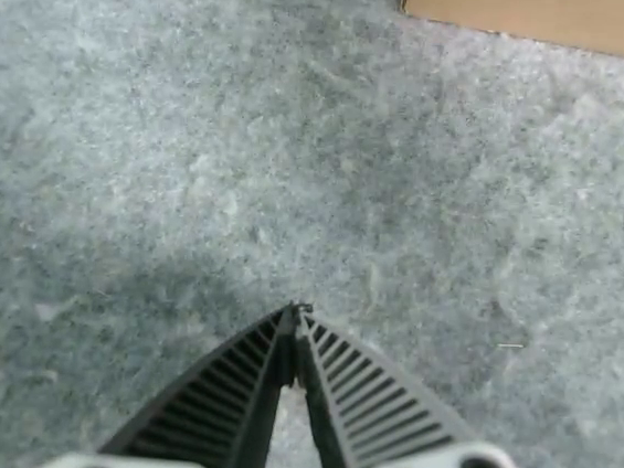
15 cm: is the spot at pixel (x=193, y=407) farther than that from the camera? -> nope
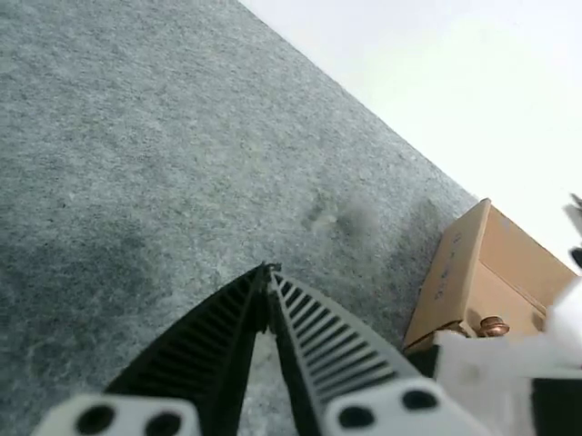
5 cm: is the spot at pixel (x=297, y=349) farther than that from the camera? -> yep
